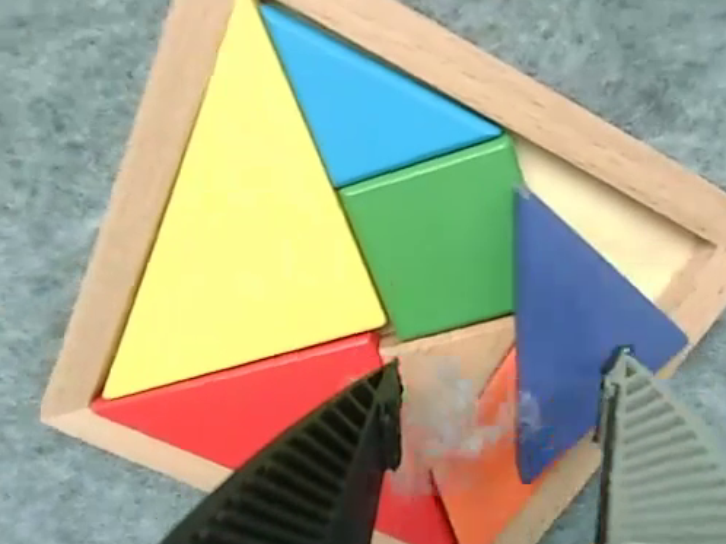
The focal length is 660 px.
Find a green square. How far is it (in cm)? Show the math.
Location: (432, 220)
Opposite edges: (424, 162), (477, 322)
Apparent span = sqrt((477 - 424)**2 + (322 - 162)**2) = 169 px
Real span ~ 3.6 cm
Distance = focal length * real span / apparent span = 660 * 3.6 / 169 = 14.1 cm
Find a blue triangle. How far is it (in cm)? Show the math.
Location: (376, 124)
Opposite edges: (328, 169), (383, 64)
Apparent span = sqrt((383 - 328)**2 + (169 - 64)**2) = 119 px
Real span ~ 2.2 cm
Distance = focal length * real span / apparent span = 660 * 2.2 / 119 = 12.2 cm
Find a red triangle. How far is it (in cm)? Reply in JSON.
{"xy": [222, 416], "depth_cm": 14.9}
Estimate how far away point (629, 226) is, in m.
0.14
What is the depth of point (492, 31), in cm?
12.5
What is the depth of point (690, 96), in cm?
13.0
